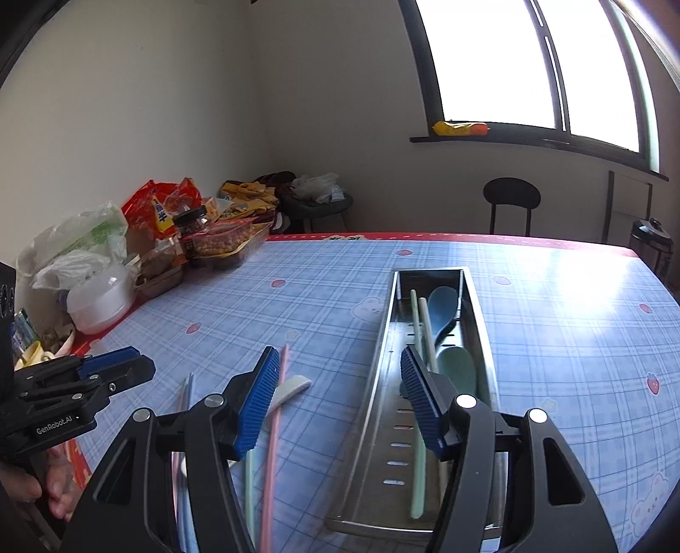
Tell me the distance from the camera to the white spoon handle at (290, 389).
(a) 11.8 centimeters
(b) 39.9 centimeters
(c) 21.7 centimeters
(c) 21.7 centimeters
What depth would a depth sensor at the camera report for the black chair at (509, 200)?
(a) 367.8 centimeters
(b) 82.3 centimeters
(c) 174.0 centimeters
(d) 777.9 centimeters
(b) 82.3 centimeters
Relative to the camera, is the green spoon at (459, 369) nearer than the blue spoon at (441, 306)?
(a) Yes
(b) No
(a) Yes
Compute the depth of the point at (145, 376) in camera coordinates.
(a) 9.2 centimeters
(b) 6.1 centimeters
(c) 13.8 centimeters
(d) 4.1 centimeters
(c) 13.8 centimeters
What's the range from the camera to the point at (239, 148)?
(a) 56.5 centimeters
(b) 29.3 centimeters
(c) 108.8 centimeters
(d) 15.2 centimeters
(c) 108.8 centimeters
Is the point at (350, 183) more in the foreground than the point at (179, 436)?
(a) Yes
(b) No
(b) No
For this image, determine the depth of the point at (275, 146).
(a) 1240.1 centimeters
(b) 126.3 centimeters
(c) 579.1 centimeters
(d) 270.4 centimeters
(b) 126.3 centimeters
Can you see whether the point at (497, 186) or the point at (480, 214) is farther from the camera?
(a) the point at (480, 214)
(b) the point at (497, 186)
(a) the point at (480, 214)
